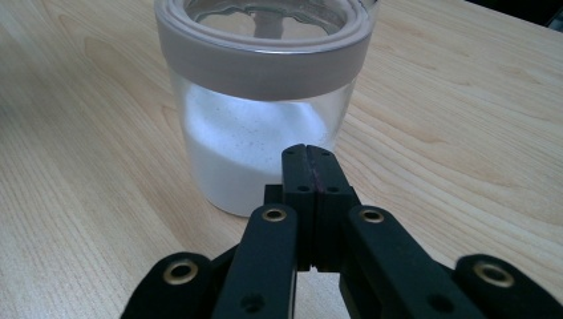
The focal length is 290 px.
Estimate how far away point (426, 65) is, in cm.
27.6
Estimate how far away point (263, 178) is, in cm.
10.9
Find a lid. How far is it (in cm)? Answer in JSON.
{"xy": [264, 49], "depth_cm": 8.0}
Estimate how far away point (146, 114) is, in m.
0.195
